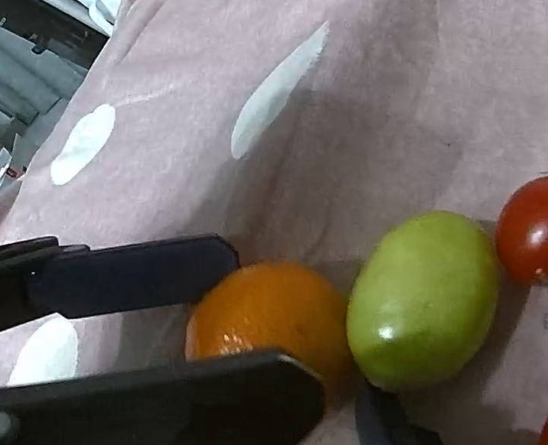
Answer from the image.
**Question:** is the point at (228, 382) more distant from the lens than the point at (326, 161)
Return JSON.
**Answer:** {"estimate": false}

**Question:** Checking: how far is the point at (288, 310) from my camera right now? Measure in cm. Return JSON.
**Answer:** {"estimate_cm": 11.0}

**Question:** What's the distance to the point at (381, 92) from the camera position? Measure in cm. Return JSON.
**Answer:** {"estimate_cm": 16.0}

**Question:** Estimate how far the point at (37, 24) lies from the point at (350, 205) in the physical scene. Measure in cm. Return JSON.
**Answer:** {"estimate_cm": 129.6}

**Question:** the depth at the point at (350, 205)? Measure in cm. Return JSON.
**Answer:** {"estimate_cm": 15.2}

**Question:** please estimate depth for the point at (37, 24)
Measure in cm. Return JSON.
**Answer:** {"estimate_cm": 110.9}

